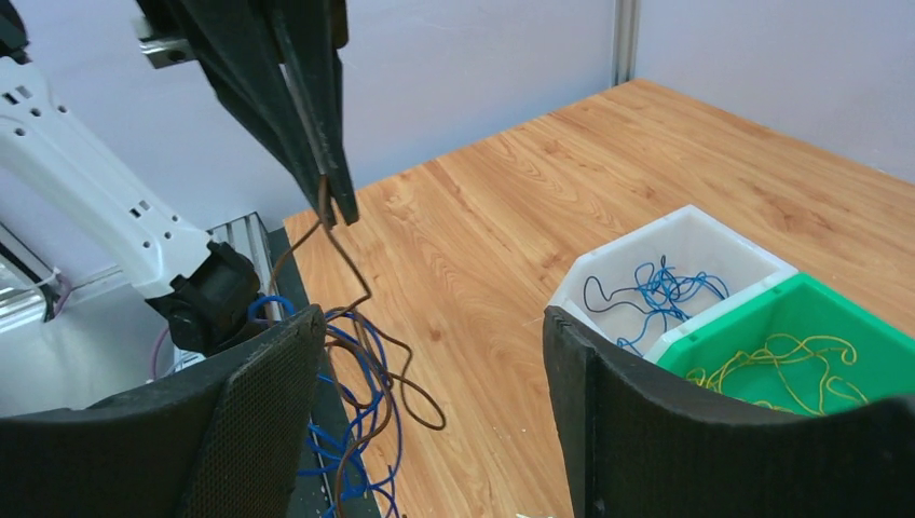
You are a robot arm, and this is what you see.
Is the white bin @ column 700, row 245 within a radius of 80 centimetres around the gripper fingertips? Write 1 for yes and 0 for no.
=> 1
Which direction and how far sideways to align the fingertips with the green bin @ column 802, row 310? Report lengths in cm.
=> Best guess: 30 centimetres right.
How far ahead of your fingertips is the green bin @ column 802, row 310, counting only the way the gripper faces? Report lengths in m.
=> 0.14 metres in the pointing direction.
